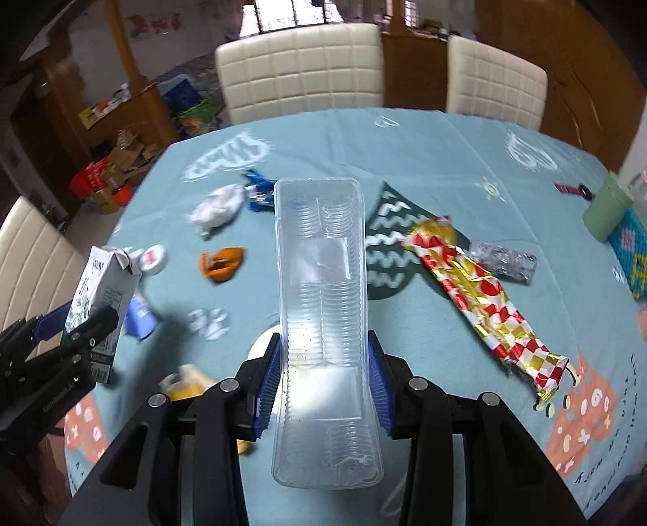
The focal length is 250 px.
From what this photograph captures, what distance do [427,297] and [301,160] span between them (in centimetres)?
25.8

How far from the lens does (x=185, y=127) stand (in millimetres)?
1899

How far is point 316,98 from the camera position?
1.643ft

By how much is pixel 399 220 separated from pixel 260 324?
178mm

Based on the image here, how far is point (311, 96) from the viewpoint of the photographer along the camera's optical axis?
494mm

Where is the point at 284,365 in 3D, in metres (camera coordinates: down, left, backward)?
(0.050, 0.021, -0.129)

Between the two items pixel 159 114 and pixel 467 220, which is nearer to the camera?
pixel 467 220

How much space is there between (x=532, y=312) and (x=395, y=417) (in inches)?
8.90

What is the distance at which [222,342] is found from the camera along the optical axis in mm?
205

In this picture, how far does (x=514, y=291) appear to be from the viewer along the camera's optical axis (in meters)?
0.199

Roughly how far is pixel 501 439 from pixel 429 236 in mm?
202

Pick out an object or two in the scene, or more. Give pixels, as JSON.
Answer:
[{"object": "carton", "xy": [105, 299]}, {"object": "long clear plastic tray", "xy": [319, 308]}]

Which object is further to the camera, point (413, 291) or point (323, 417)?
point (413, 291)

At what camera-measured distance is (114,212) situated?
1.725 meters

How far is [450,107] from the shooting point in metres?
0.520

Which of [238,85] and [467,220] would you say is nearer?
[467,220]

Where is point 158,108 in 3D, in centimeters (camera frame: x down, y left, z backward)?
(-140.1, 138.4, -138.4)

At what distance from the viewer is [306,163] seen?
0.329 meters
